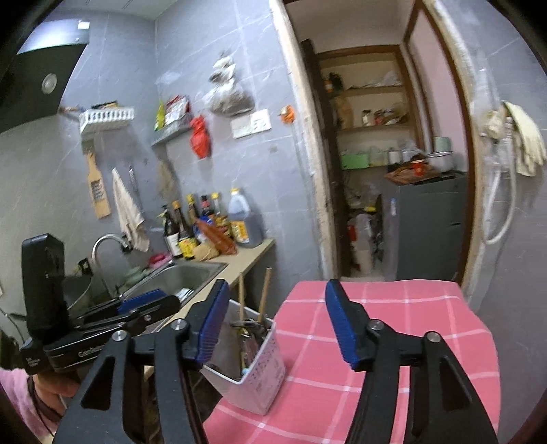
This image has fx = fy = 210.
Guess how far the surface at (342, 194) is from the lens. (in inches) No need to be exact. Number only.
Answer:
63
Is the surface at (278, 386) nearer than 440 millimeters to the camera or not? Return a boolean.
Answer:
true
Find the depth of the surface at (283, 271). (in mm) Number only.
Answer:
983
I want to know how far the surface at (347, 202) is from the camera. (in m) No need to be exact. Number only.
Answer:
1.92
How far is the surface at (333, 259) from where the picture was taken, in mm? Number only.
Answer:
897
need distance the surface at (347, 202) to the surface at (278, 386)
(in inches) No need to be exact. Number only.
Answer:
73
